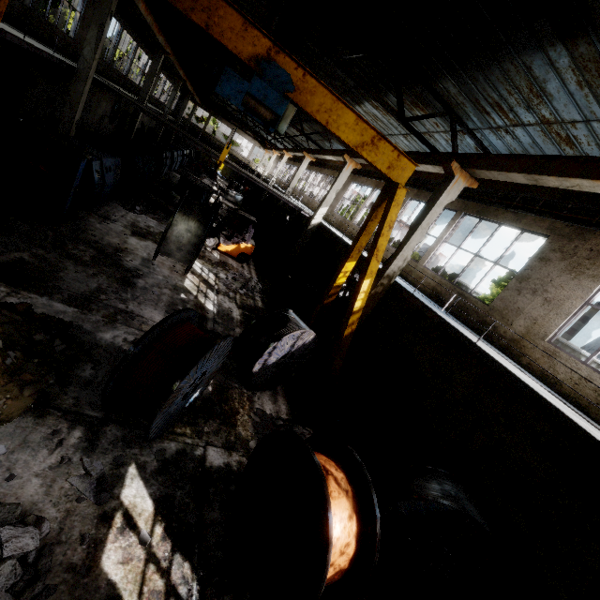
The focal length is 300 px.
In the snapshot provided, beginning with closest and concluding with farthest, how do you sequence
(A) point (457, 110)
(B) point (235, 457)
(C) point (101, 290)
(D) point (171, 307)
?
(B) point (235, 457) → (C) point (101, 290) → (D) point (171, 307) → (A) point (457, 110)

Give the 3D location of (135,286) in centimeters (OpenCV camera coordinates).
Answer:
(-482, -40, 879)

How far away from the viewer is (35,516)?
3.51 m

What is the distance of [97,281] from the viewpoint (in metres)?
8.00

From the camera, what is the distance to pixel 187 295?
1005 cm

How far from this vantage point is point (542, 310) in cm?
830

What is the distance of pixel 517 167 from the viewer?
7.16m

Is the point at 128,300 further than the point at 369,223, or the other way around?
the point at 369,223

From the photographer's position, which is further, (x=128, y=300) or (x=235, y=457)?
(x=128, y=300)

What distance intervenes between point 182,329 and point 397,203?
6.53 meters

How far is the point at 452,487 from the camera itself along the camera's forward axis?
5.16 metres

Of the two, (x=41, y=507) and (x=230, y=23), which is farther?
(x=230, y=23)

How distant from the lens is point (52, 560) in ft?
10.9

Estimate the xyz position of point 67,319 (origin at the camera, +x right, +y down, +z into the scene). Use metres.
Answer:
(-4.91, 0.41, 6.32)

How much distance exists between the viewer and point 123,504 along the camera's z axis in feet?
13.5

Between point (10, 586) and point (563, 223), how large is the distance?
42.8ft

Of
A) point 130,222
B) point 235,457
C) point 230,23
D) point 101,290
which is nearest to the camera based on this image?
point 235,457

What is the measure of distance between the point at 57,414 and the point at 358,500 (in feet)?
15.3

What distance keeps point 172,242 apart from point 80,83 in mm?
11610

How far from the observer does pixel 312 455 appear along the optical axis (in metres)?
3.85

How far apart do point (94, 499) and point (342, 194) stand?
2307 centimetres

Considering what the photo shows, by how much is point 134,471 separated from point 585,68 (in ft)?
35.6

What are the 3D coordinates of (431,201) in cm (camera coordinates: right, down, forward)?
(409, -307, 932)
